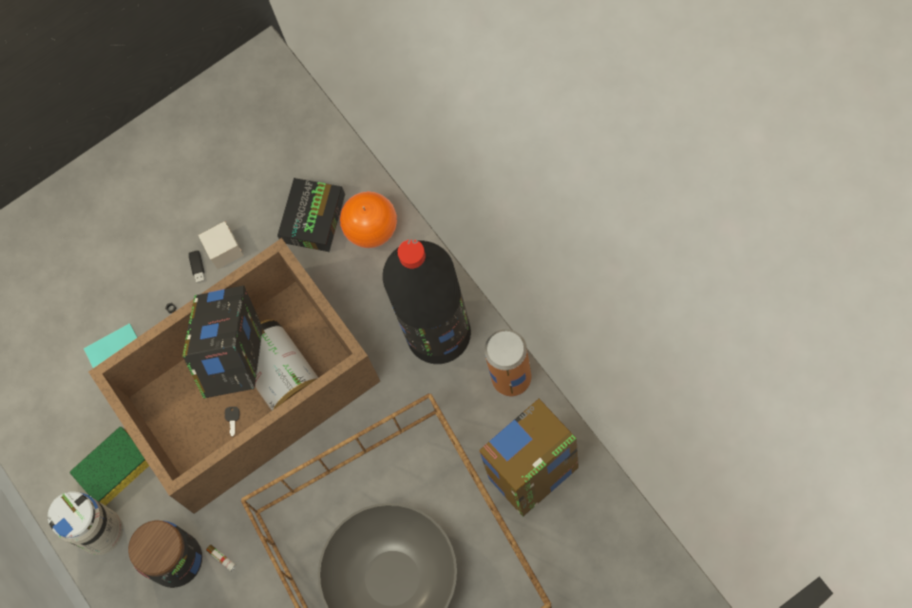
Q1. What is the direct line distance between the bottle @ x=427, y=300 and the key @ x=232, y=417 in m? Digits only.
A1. 0.38

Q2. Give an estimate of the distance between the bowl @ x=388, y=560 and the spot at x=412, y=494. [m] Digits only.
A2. 0.09

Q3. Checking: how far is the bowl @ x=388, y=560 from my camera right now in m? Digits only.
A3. 1.94

